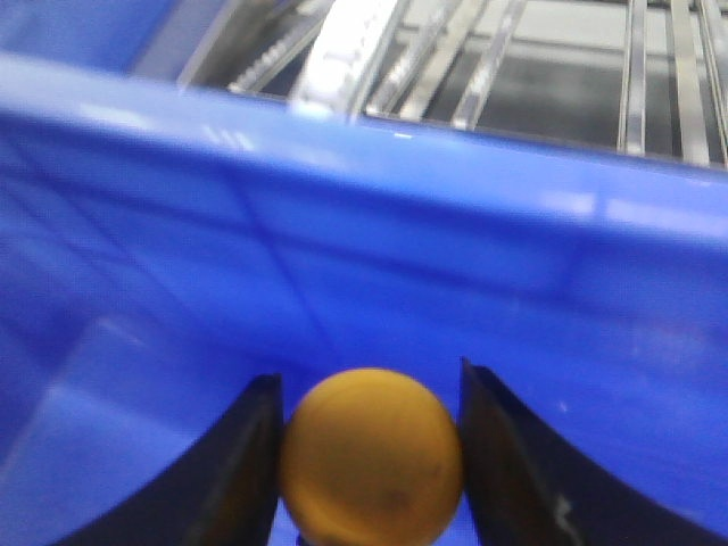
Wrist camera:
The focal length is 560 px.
Identify whichever of the point at 706,327 and the point at 46,280 lies farther from the camera.
point at 46,280

I'd like to know which is nearer the camera: the point at 524,445 or the point at 106,188.
point at 524,445

the point at 129,248 vs the point at 215,223, which is further away
point at 129,248

Checking: how far is the point at 373,464 from my camera right now (cm)?
10

Find the real distance, not the image one, between the point at 129,248 and the point at 215,223. In cm, please.
5

